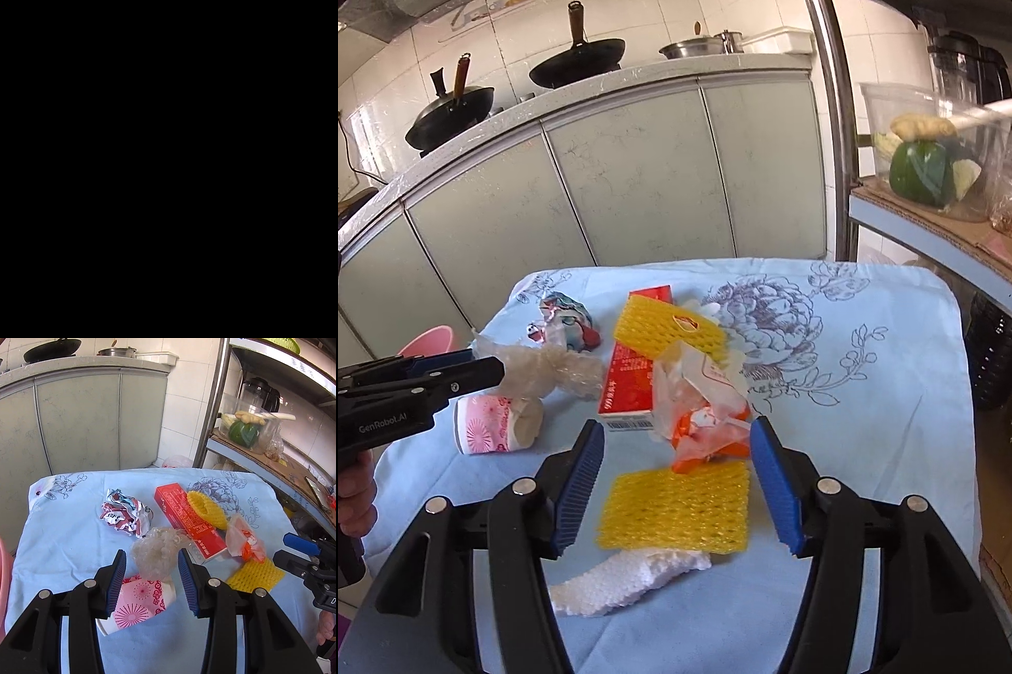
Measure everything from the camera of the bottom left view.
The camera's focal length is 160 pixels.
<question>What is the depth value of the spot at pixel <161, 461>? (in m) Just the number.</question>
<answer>1.199</answer>
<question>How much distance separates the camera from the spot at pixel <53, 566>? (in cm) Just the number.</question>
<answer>15.2</answer>
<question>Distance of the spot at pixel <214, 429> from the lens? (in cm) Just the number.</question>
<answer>51.5</answer>
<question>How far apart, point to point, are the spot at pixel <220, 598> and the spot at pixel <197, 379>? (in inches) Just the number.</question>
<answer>39.6</answer>
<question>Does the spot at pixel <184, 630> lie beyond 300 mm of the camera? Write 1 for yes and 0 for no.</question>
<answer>0</answer>
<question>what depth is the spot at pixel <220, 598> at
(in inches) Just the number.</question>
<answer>2.5</answer>
